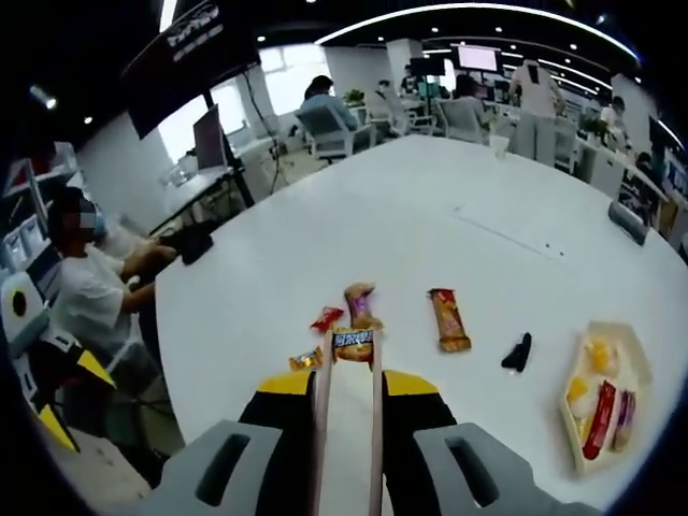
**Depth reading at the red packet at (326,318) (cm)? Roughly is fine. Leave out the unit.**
27

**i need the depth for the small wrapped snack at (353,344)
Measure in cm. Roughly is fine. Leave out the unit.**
12

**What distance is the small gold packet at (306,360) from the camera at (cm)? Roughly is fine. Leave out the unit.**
24

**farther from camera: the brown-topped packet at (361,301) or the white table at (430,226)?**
white table

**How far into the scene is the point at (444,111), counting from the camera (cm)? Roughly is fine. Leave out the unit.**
156

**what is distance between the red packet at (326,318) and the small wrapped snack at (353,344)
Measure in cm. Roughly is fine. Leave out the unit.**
15

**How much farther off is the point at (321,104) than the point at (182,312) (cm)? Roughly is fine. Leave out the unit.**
111

